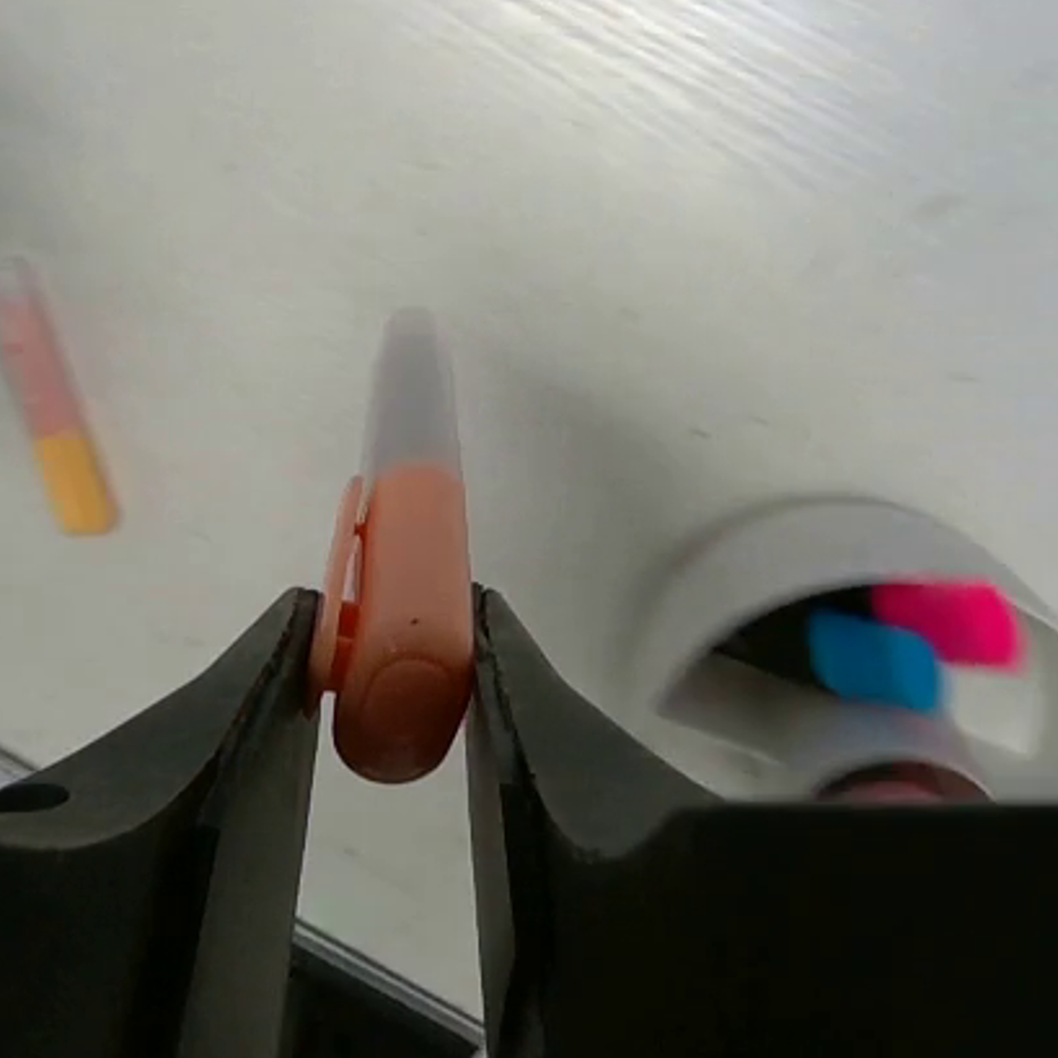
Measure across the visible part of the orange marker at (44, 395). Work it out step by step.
Actual span ~ 11.4 cm
Edges: (1, 269), (92, 533)
Span in pixels = sqrt((92 - 1)**2 + (533 - 269)**2) = 279 px
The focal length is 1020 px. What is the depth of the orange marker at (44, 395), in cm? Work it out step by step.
Depth = focal length * actual span / span in pixels = 1020 * 11.4 / 279 = 41.7 cm
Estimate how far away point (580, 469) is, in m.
0.39
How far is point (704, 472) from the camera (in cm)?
38.5
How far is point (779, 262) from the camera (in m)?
0.36
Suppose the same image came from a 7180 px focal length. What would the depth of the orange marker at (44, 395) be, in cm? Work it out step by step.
Depth = focal length * actual span / span in pixels = 7180 * 11.4 / 279 = 293.4 cm
